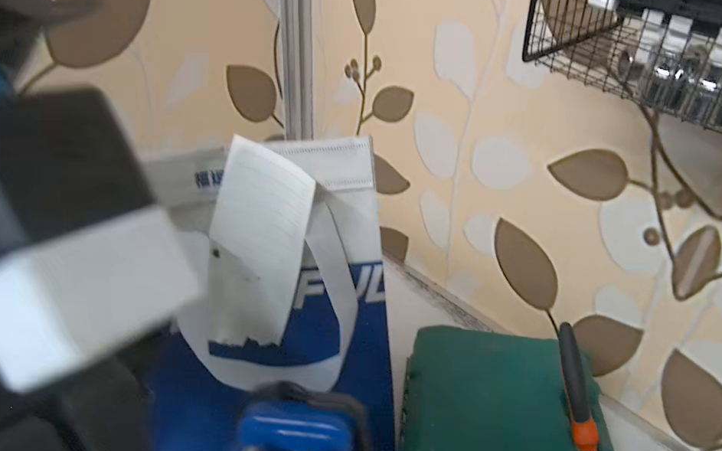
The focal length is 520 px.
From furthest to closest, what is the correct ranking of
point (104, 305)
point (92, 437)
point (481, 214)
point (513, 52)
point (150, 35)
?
point (150, 35) > point (481, 214) > point (513, 52) > point (92, 437) > point (104, 305)

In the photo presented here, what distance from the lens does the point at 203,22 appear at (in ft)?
2.375

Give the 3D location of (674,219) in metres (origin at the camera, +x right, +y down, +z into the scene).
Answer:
(0.296, -0.004, 0.470)

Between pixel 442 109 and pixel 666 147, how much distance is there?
26.2 centimetres

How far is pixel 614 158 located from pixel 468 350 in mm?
229

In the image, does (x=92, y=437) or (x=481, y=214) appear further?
(x=481, y=214)

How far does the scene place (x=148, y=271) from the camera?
119mm

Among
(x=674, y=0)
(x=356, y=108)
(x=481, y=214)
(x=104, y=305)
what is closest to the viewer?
(x=104, y=305)

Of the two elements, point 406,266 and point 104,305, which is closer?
point 104,305

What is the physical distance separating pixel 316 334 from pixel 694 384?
15.44 inches

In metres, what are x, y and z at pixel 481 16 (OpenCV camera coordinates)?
(0.132, -0.206, 0.576)

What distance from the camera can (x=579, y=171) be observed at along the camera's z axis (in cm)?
53.1

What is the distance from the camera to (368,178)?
0.376 m

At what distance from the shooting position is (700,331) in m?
0.475

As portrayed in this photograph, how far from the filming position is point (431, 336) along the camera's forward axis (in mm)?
546

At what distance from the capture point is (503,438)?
1.421 feet

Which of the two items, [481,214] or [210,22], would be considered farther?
[210,22]

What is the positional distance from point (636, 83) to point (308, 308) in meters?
0.260

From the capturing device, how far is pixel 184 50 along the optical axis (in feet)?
2.360

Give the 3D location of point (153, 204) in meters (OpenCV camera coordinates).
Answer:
(-0.048, -0.004, 0.126)

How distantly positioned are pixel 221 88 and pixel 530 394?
572mm

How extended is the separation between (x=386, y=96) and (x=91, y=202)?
620 mm

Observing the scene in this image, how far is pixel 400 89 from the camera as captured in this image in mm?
688
